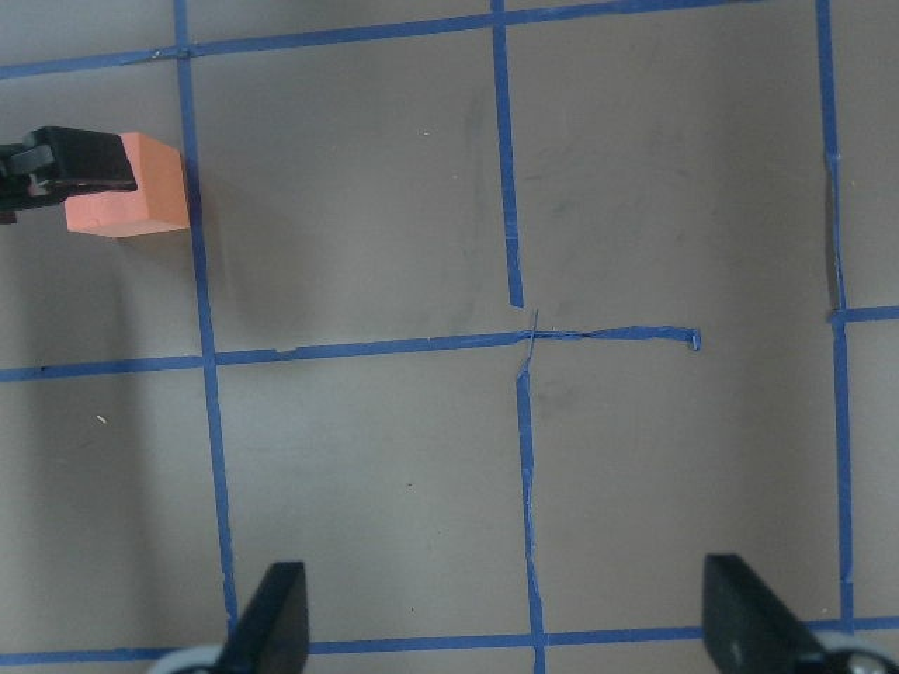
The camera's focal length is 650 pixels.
Move the jaws to point at the orange block: how far each way? No need to be exact.
Answer: Left: 22 centimeters, up: 12 centimeters
In the approach direction, what's the distance between the fingertips and the orange block? No need to be exact.
Answer: 31 centimeters
